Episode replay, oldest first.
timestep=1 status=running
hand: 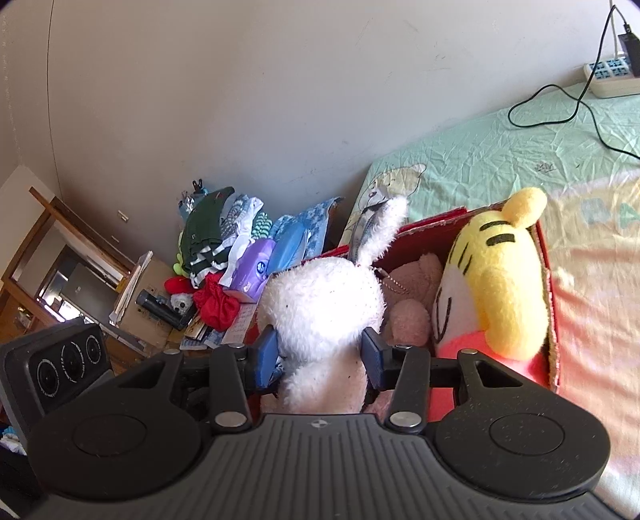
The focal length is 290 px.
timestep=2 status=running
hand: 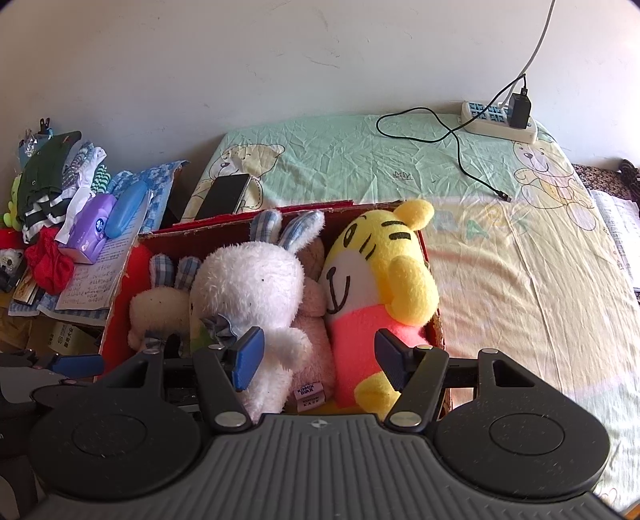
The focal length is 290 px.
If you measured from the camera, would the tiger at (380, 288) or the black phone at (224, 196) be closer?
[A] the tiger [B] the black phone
A
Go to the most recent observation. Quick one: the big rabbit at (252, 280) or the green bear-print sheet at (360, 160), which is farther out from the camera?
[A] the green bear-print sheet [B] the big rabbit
A
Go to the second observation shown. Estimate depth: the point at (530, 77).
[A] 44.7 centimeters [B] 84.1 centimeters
A
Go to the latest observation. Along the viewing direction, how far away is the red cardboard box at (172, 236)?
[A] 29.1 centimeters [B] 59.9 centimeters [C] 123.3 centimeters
A
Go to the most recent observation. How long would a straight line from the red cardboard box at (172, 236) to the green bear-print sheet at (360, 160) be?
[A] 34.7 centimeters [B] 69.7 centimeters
A
